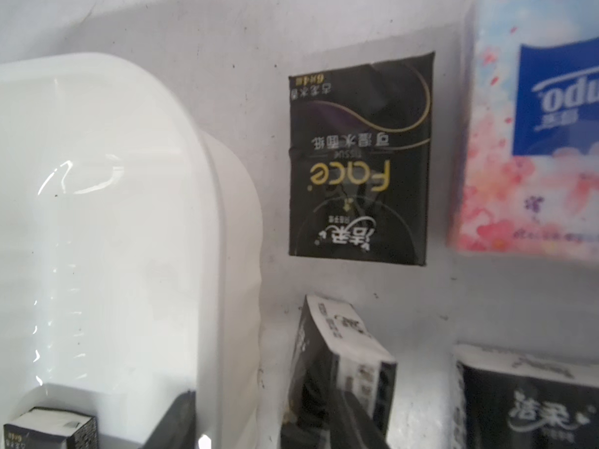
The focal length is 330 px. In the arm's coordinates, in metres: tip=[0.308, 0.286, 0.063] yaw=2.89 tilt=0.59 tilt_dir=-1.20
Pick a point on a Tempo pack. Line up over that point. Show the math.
Tempo pack: at (594, 131)
Going straight down, the gripper lands at: (282, 393)
Offset right in the image ≈ 0.079 m
Offset up in the image ≈ 0.072 m
Image right, in the arm's axes = (cos(yaw), sin(yaw)) = (cos(2.89), sin(2.89)) = (-0.969, 0.249)
Image up, in the arm's axes = (-sin(yaw), cos(yaw)) = (-0.249, -0.969)
Move = offset right × image right + offset up × image up = 0.079 × (-0.969, 0.249) + 0.072 × (-0.249, -0.969) = (-0.094, -0.050) m
New position = tip + move = (0.308, 0.286) + (-0.094, -0.050) = (0.214, 0.236) m
Length of the move = √((-0.094)² + (-0.050)²) = 0.106 m
Lined up to begin with (within 0.02 m)? 0.106 ≥ 0.02, so no
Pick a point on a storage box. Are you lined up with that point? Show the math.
Storage box: at (51, 182)
Going straight down, the gripper lands at: (282, 393)
Offset right in the image ≈ -0.139 m
Offset up in the image ≈ 0.071 m
Image right, in the arm's axes = (cos(yaw), sin(yaw)) = (cos(2.89), sin(2.89)) = (-0.969, 0.249)
Image up, in the arm's axes = (-sin(yaw), cos(yaw)) = (-0.249, -0.969)
Move = offset right × image right + offset up × image up = -0.139 × (-0.969, 0.249) + 0.071 × (-0.249, -0.969) = (0.117, -0.103) m
New position = tip + move = (0.308, 0.286) + (0.117, -0.103) = (0.425, 0.183) m
Length of the move = √(0.117² + (-0.103)²) = 0.156 m
Lined up (within 0.02 m)? 0.156 ≥ 0.02, so no
